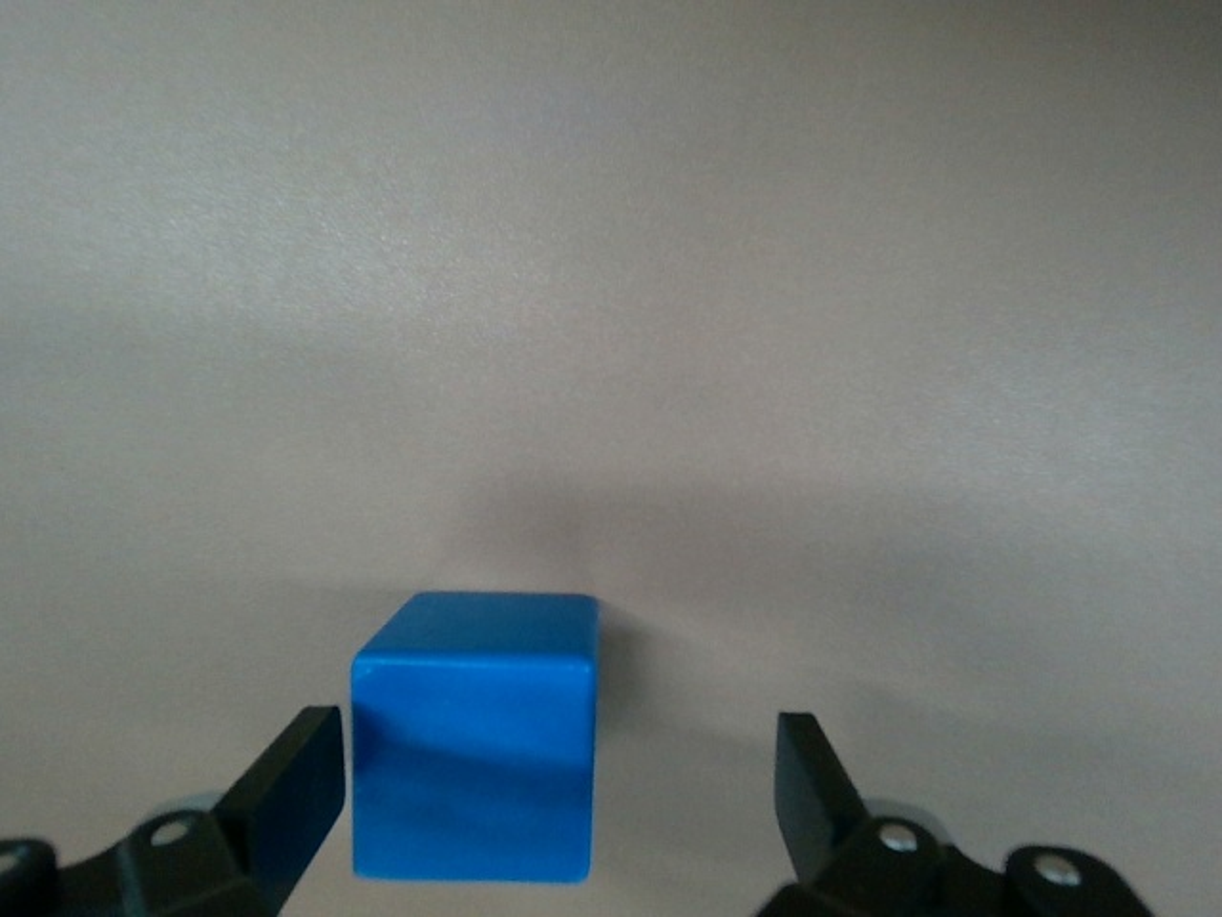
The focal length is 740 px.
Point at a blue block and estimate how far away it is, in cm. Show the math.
Position in the image: (478, 682)
Endpoints: (471, 880), (475, 594)
Size in pixels = √((475 − 471)² + (880 − 594)²) = 286 px
Actual size ≈ 6.2 cm
Depth = focal length × actual size ÷ size in pixels = 740 × 6.2 ÷ 286 = 16.0 cm
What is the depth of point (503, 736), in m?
0.147
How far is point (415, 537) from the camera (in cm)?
19.0
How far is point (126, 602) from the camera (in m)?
0.191
